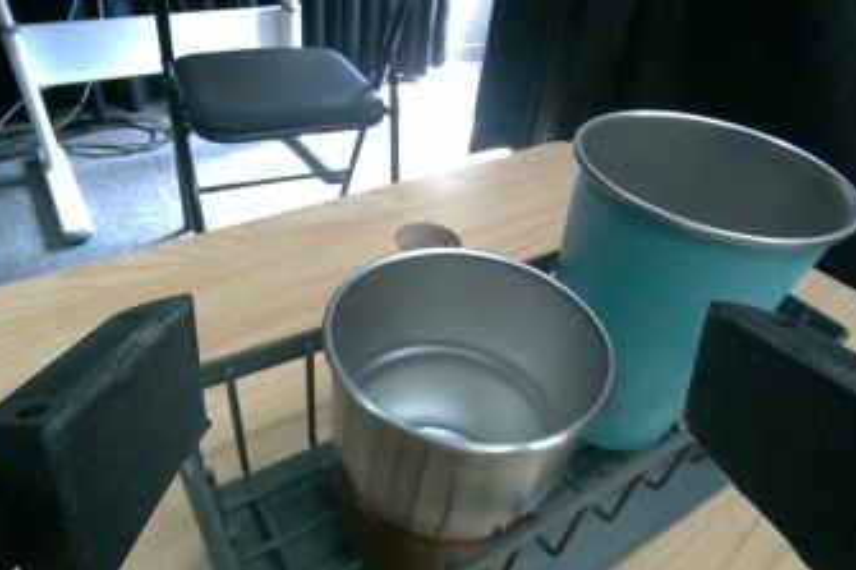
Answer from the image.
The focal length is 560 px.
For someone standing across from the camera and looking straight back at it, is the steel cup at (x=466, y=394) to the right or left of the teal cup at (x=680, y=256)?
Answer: Right
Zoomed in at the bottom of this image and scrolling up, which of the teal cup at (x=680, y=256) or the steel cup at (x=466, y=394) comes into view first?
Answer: The steel cup
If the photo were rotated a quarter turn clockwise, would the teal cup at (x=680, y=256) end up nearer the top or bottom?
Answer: Bottom
